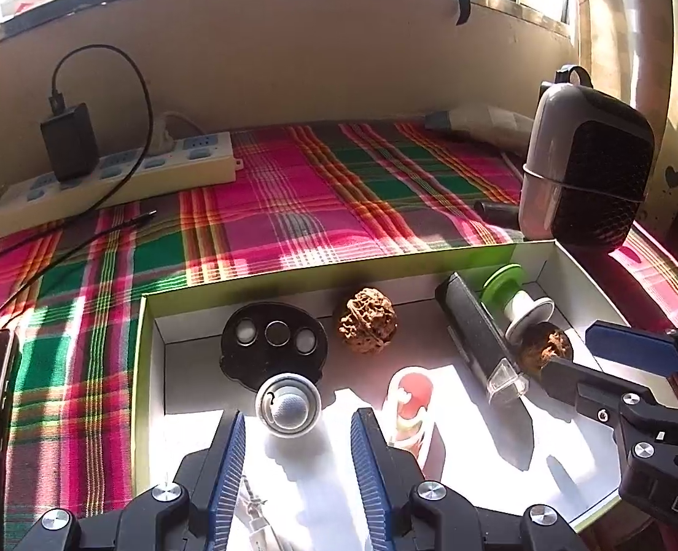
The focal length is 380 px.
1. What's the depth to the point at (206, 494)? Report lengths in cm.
6.9 cm
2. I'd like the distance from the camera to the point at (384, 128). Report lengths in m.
0.462 m
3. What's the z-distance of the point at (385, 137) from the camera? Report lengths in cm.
43.8 cm
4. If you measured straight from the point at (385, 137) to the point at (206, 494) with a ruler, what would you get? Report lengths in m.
0.437 m
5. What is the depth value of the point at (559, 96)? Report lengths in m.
0.207 m
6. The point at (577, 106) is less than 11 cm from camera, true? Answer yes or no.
No
